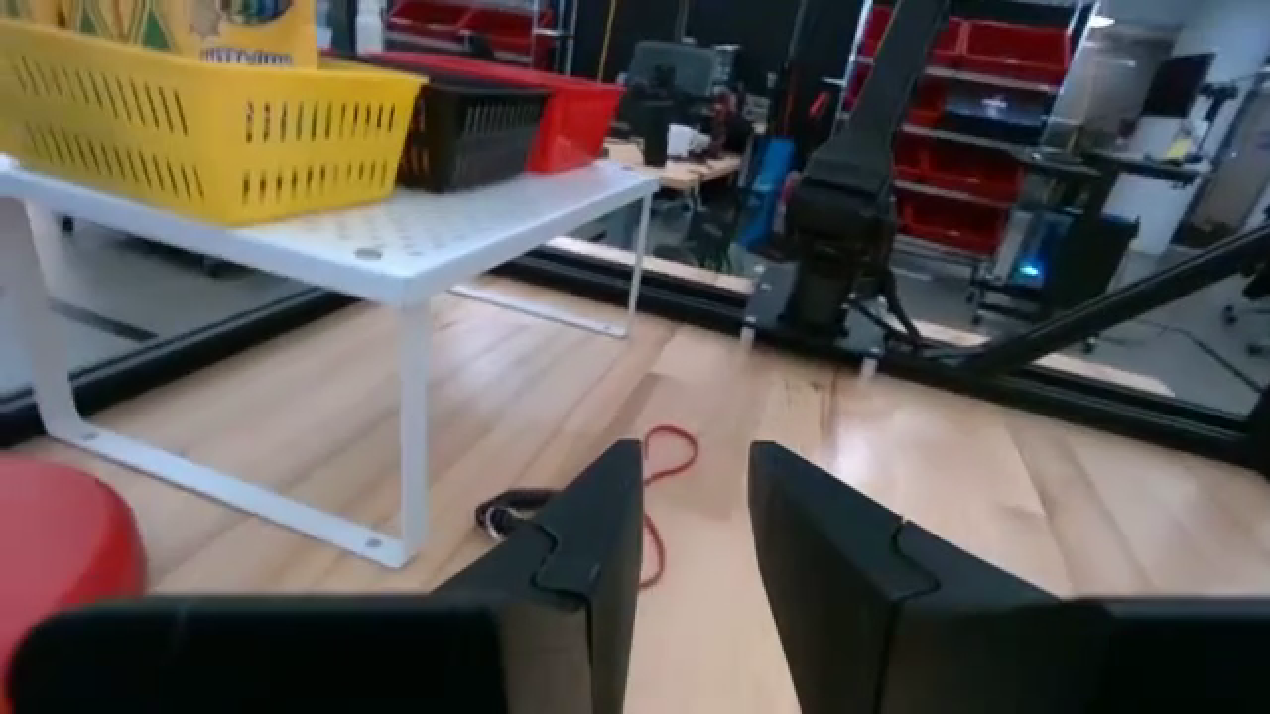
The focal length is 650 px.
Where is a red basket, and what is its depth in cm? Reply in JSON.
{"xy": [1020, 52], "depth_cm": 322.5}
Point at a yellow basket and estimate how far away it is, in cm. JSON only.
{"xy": [235, 145], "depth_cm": 22.5}
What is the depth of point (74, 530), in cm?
23.8
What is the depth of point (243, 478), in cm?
31.9
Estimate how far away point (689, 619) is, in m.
0.281
